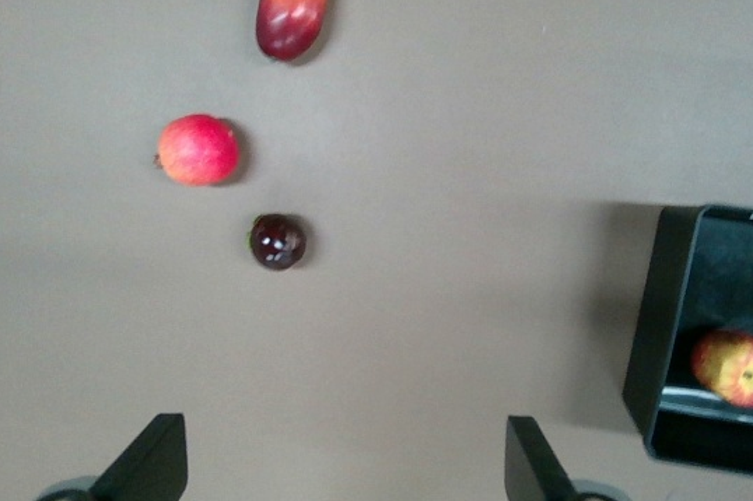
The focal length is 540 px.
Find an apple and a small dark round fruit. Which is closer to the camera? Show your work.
Apple: at (734, 364), depth ≈ 51.1 cm
Small dark round fruit: at (277, 238), depth ≈ 56.2 cm
Compare the depths: 51.1 < 56.2
Closer to the camera: apple
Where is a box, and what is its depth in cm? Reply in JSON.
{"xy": [734, 267], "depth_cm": 55.9}
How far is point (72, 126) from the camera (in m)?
0.623
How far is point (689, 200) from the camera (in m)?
0.556
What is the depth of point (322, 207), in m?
0.602
